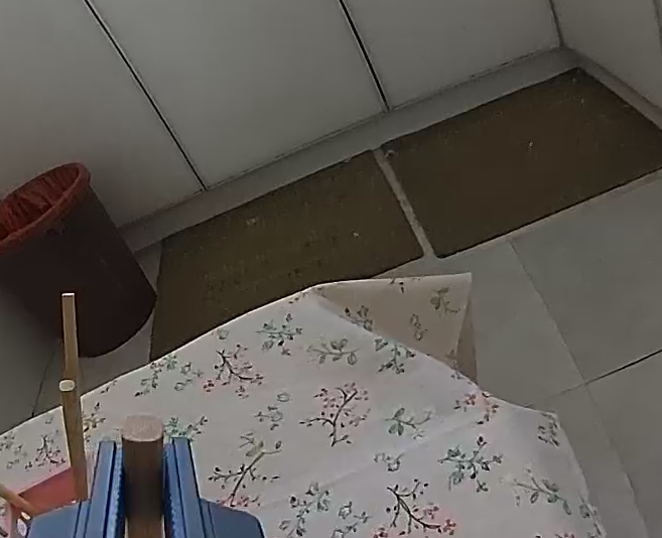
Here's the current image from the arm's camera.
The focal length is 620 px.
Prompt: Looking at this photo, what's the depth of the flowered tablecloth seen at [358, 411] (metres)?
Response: Depth: 0.463 m.

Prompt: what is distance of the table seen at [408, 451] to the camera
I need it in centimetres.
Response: The camera is 41.8 cm from the table seen at [408, 451].

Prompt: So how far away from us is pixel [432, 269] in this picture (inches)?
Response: I'd say 37.3 in.

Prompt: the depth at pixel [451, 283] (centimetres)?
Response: Approximately 59.8 cm.

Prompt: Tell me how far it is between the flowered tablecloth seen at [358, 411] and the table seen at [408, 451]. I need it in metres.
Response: About 0.059 m, straight-line.

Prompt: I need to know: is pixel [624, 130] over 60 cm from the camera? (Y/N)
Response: Y

